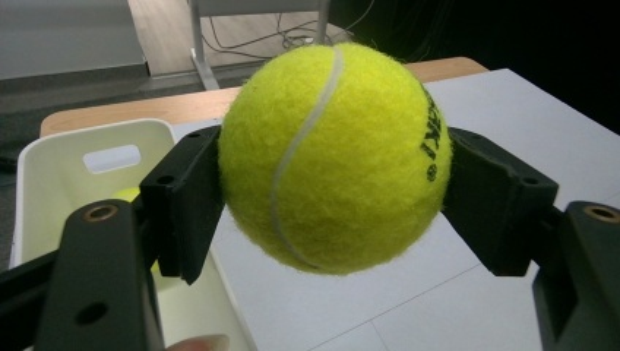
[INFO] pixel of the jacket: jacket not visible
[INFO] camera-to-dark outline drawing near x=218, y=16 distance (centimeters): no dark outline drawing visible
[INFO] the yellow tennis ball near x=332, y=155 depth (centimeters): 8
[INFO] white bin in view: yes
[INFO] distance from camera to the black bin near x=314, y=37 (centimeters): can't see any black bin
